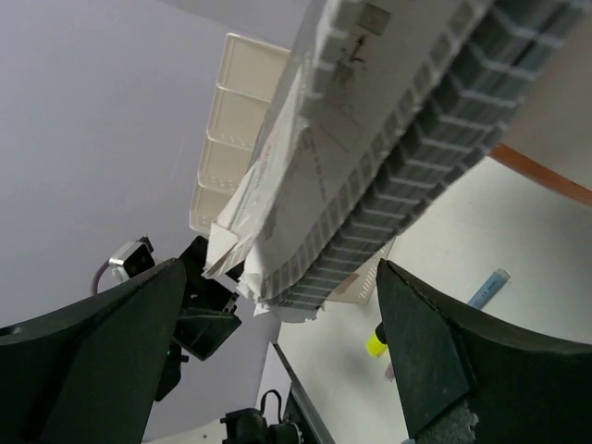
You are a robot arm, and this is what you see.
The photo places pixel column 492, row 64 at a depth of eighty-one millimetres.
Pixel column 498, row 280 and pixel column 492, row 64 sit about three hundred twenty-one millimetres from each other.
Relative to the camera, pixel column 112, row 305 sits at a depth of ninety-four millimetres.
Comparing pixel column 498, row 280 and pixel column 571, row 330, the more distant object is pixel column 498, row 280.
Pixel column 206, row 351 sits four hundred eleven millimetres from the camera.
Of pixel column 251, row 254 and pixel column 525, row 161, the one with the larger depth is pixel column 251, row 254.
The real-world distance between pixel column 571, row 330 and pixel column 112, row 305 is approximately three hundred thirty-six millimetres.
